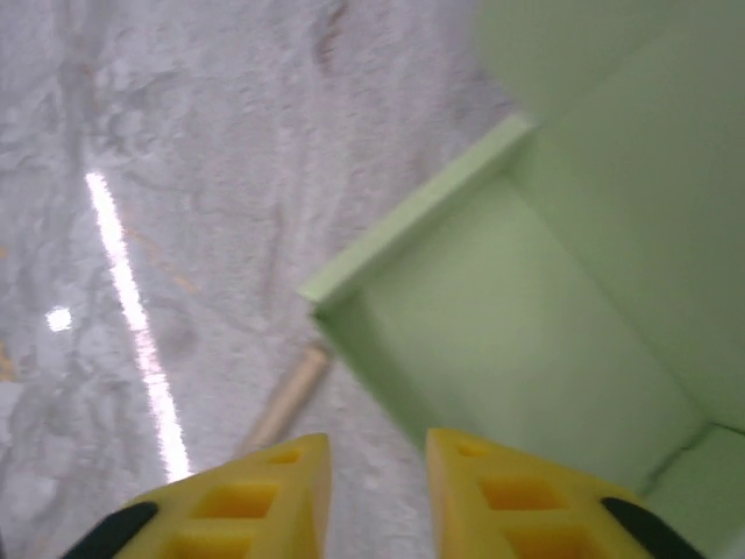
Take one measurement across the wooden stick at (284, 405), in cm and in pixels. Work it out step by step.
True size ~ 1.2 cm
Endpoints: (270, 396), (296, 413)
Apparent size = sqrt((296 - 270)**2 + (413 - 396)**2) = 31 px
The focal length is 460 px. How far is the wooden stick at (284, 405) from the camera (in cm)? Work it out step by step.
Depth = focal length * true size / apparent size = 460 * 1.2 / 31 = 17.8 cm
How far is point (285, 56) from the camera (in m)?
0.189
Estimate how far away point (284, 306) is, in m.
0.182
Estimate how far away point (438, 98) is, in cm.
19.4
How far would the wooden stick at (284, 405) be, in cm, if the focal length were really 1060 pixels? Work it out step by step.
Depth = focal length * true size / apparent size = 1060 * 1.2 / 31 = 41.0 cm
